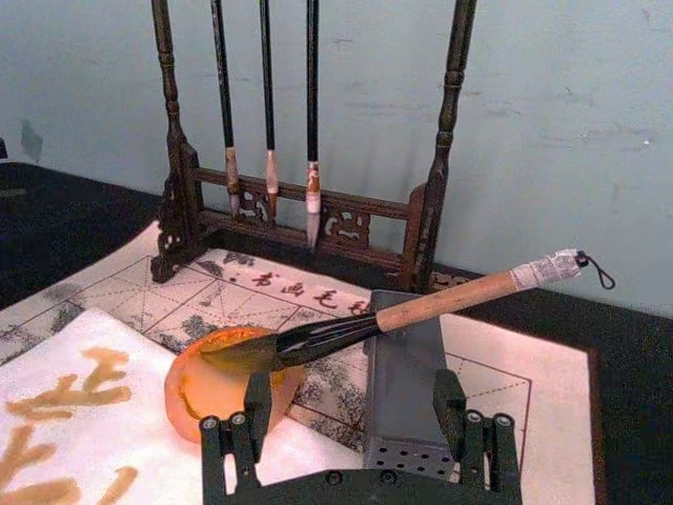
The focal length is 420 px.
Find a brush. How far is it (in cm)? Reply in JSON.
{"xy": [302, 344], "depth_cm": 26.5}
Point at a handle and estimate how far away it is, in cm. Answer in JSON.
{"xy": [559, 265], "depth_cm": 20.4}
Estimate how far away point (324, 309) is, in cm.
38.5
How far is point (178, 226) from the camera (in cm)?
42.5
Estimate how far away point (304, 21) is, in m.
0.422
